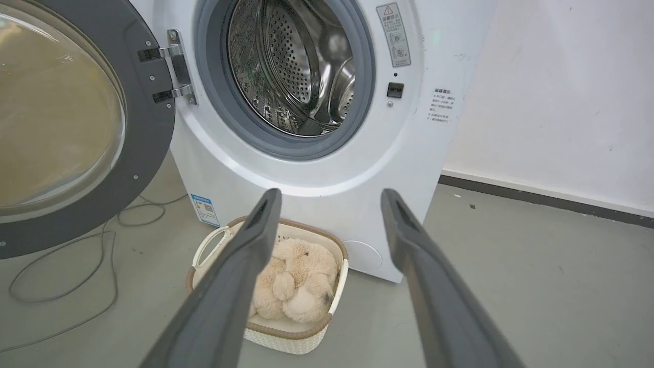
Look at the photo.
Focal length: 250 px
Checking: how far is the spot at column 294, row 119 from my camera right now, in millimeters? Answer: Around 860 millimeters.
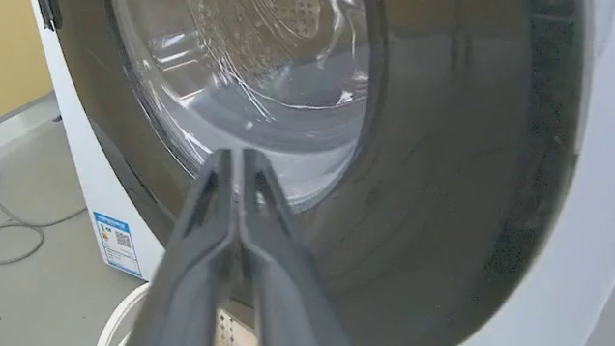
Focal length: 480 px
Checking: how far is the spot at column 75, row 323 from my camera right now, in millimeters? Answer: Around 691 millimeters.
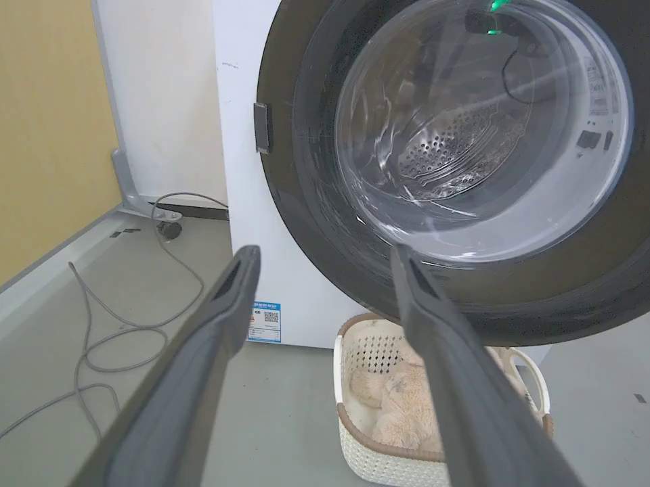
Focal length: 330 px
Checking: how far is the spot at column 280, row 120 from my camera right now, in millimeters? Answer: Around 410 millimeters.
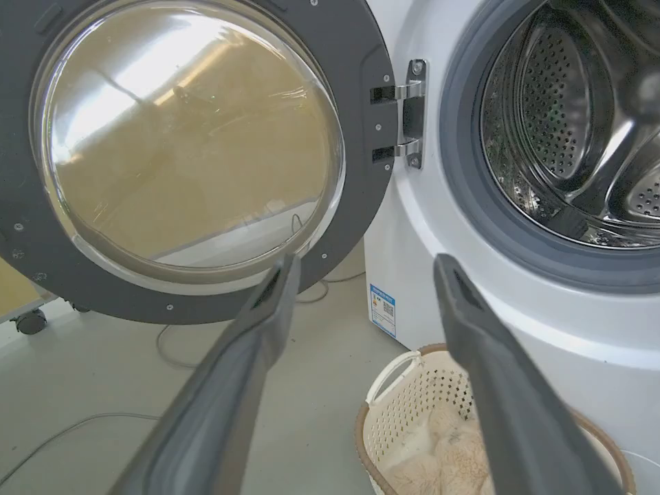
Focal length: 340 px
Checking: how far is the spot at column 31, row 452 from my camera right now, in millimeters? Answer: Around 616 millimeters.
